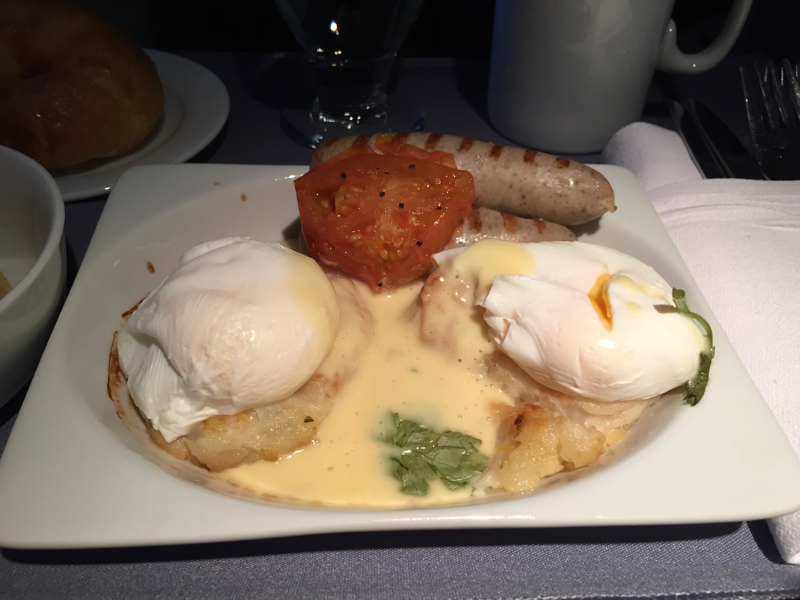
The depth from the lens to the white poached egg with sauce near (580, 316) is 202 millimetres.
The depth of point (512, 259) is 217 millimetres.
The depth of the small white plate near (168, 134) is 314 millimetres.
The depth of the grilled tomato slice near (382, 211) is 226 millimetres.
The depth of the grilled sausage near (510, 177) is 243 millimetres.
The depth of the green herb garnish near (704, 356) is 202 millimetres.
